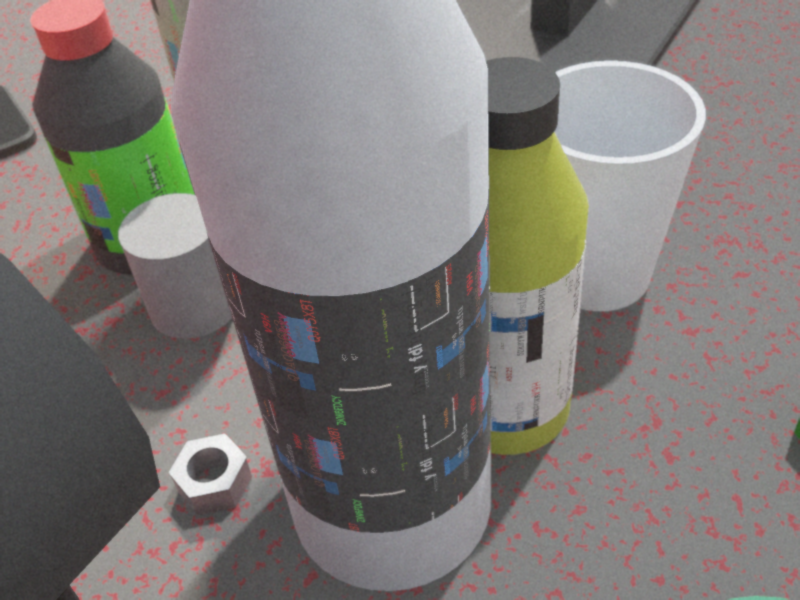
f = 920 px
1. What's the distance to the cup seen at (x=630, y=186) from the camera position (m)? Tell me briefly.
Approximately 0.351 meters.
2. How far off is the cylinder seen at (x=175, y=266) from whoever took this picture (m)? Tell me briefly.
Roughly 0.390 meters.
3. Range to the bottle seen at (x=103, y=123) (m)? Tell me briefly.
Approximately 0.392 meters.
